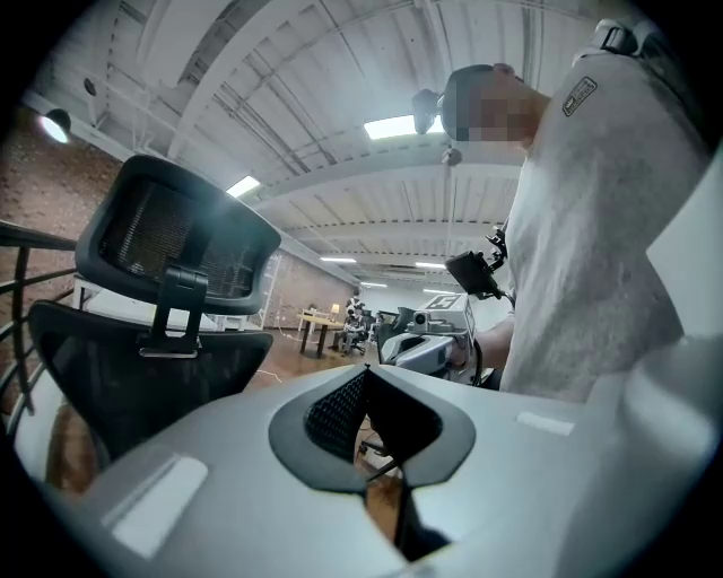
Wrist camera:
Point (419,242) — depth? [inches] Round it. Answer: Around 155 in.
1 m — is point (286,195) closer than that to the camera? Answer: No.
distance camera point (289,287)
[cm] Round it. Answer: Around 507 cm.
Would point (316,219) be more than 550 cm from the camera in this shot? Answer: No.
